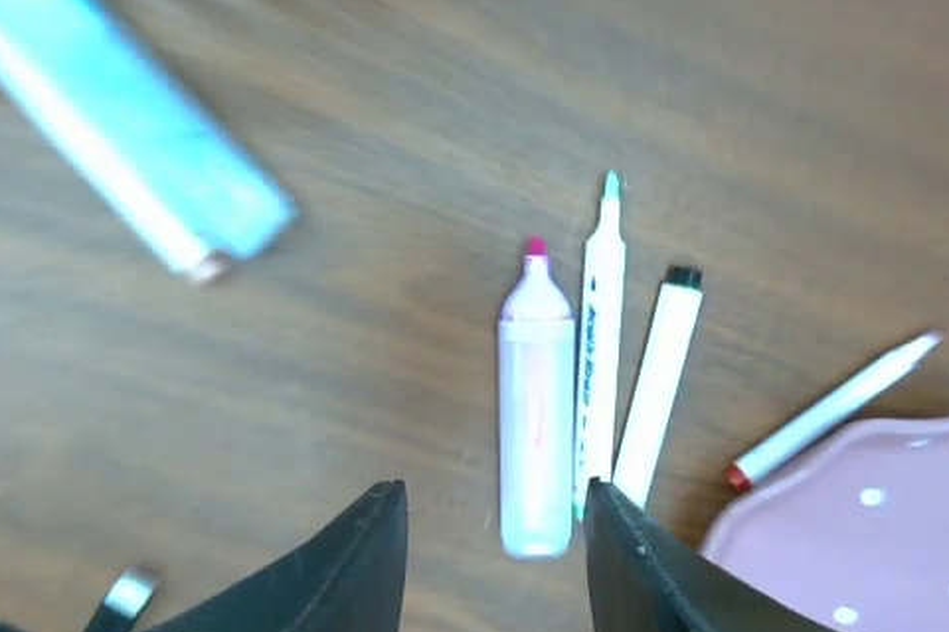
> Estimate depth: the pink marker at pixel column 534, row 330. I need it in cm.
In camera coordinates, the pink marker at pixel column 534, row 330 has a depth of 24.6 cm.
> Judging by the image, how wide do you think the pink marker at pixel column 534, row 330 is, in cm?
The pink marker at pixel column 534, row 330 is approximately 2.3 cm in width.
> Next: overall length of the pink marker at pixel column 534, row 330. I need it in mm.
The estimate for the length of the pink marker at pixel column 534, row 330 is 104 mm.
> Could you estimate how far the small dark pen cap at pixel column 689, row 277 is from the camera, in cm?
From where the picture was taken, the small dark pen cap at pixel column 689, row 277 is about 25.0 cm away.
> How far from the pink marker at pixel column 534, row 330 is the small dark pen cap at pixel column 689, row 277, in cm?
The actual distance between the small dark pen cap at pixel column 689, row 277 and the pink marker at pixel column 534, row 330 is close to 5.3 cm.
